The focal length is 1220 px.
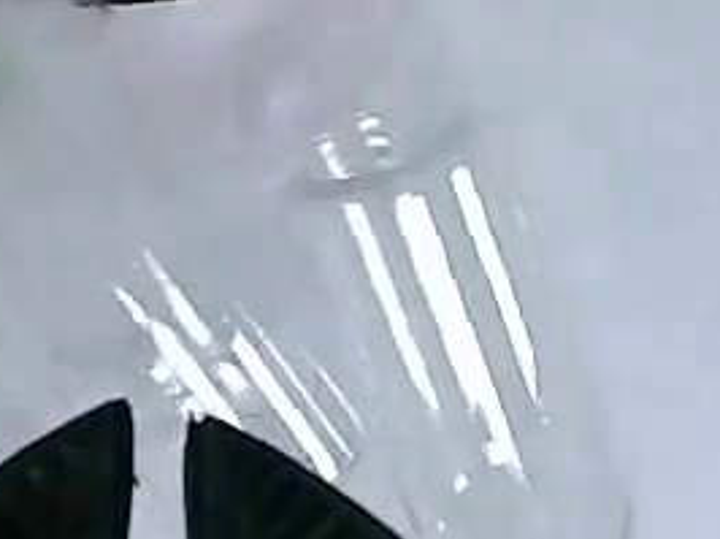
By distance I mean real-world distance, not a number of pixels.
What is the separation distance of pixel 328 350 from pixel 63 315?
0.188 ft

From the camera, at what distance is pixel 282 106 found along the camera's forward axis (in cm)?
23.0

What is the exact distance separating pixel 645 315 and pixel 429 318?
2.52 inches

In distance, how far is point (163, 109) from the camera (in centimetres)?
21.7

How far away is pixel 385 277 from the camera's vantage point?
0.250m

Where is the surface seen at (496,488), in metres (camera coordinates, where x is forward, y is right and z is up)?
(0.272, 0.030, -0.049)

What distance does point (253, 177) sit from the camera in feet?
0.750

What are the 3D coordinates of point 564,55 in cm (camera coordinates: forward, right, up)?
(27.0, 4.3, 4.6)

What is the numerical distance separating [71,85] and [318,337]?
0.232 feet

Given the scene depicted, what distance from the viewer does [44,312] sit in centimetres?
21.0

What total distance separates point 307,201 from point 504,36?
5.8 cm

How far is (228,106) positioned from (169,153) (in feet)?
0.048

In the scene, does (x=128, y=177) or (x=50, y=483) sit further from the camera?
(x=128, y=177)

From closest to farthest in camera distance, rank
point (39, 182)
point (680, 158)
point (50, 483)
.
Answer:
point (50, 483), point (39, 182), point (680, 158)

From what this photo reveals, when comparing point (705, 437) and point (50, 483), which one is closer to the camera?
point (50, 483)

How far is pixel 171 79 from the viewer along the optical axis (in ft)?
0.713

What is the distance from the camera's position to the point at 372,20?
23.9cm

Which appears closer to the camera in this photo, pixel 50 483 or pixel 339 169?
pixel 50 483

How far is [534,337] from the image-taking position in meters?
0.275

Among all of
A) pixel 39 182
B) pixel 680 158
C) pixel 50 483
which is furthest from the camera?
pixel 680 158

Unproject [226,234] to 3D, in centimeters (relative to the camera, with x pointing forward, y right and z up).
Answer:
(22.7, -2.5, 0.7)

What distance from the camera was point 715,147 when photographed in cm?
30.1

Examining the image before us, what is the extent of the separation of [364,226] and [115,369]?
0.059 metres
